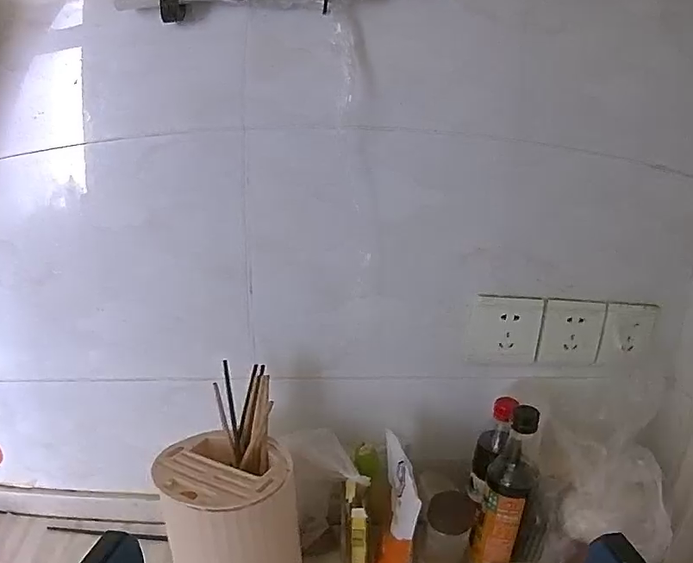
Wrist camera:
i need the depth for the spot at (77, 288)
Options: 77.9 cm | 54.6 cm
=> 54.6 cm
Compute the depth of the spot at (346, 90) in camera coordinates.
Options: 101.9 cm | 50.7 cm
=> 50.7 cm
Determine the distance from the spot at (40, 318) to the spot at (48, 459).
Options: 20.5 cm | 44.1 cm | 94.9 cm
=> 20.5 cm
